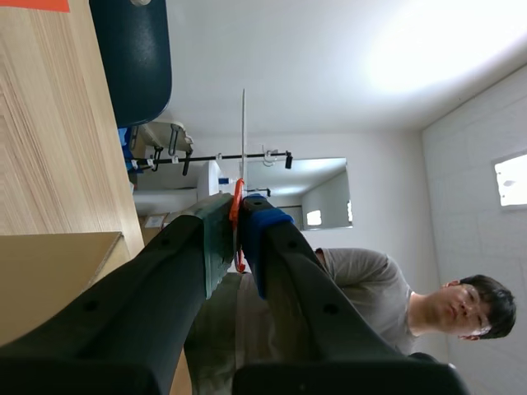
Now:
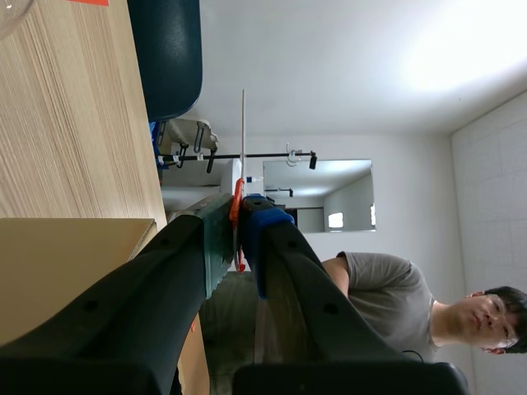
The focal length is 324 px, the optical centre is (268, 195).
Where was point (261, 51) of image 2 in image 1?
[233, 52]
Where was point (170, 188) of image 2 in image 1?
[145, 192]
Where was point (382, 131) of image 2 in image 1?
[355, 129]
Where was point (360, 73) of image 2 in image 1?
[331, 73]
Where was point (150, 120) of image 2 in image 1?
[119, 127]
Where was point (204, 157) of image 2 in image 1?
[179, 160]
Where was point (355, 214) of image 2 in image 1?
[332, 211]
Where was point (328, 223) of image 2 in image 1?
[306, 221]
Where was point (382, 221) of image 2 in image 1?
[359, 217]
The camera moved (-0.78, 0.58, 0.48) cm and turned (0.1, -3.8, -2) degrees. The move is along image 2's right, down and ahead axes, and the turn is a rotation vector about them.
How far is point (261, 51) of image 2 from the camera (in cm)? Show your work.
In image 1: (233, 52)
Lens distortion: small
Corrected for the turn = (233, 52) rotated by (-0.1, 3.8, 2) degrees = (260, 53)
Disparity in y = 53 - 51 = 2 px, too small to triangulate
Estimated depth: about 144.9 cm
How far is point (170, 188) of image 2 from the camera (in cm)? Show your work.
In image 1: (145, 192)
Lens distortion: small
Corrected for the turn = (145, 192) rotated by (-0.1, 3.8, 2) degrees = (169, 189)
Disparity in x = 169 - 170 = -1 px, too small to triangulate
Estimated depth: about 231.7 cm
